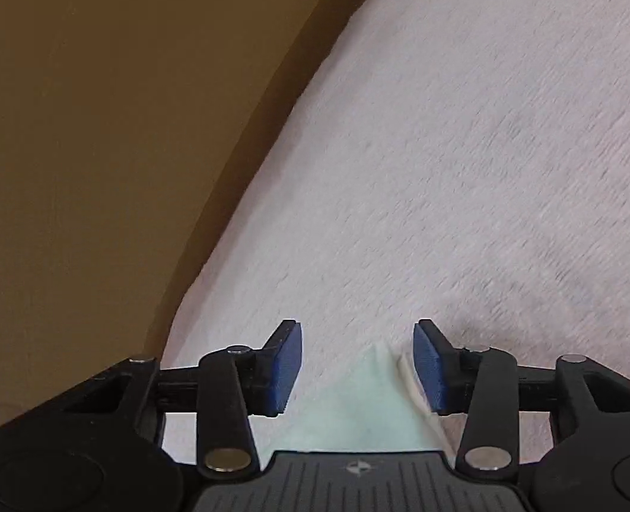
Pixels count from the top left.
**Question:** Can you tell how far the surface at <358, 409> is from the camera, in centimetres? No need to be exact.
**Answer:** Its depth is about 19 centimetres.

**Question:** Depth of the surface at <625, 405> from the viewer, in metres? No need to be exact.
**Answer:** Depth: 0.07 metres.

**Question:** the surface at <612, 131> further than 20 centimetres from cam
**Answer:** No

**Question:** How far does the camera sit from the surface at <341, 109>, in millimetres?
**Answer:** Close to 252 millimetres.

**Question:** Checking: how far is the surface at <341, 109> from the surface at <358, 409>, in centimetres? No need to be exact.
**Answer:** About 17 centimetres, straight-line.

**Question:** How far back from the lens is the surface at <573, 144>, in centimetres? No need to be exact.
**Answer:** Estimated at 13 centimetres.

